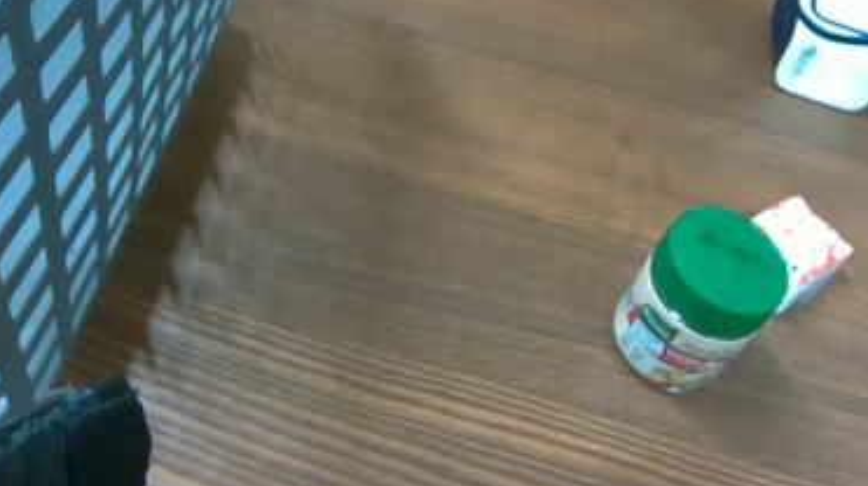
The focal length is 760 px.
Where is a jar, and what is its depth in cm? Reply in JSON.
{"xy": [700, 304], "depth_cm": 36.3}
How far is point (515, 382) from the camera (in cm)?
39.7
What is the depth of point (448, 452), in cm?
36.2
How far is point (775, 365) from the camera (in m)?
0.45
